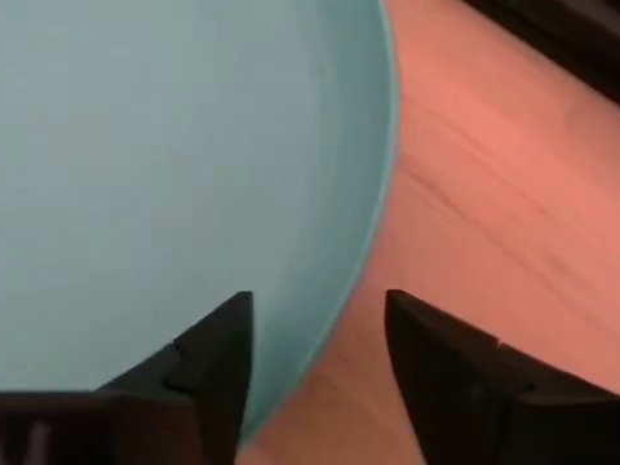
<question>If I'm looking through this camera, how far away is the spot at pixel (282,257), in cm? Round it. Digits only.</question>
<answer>12</answer>
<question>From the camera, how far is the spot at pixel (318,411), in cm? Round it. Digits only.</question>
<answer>12</answer>
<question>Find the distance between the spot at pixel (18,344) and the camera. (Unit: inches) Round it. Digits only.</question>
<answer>5</answer>
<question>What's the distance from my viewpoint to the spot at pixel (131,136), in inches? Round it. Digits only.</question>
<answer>5</answer>
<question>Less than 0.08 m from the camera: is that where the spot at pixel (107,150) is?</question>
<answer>No</answer>
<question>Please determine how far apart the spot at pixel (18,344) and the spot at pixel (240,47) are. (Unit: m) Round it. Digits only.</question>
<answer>0.12</answer>
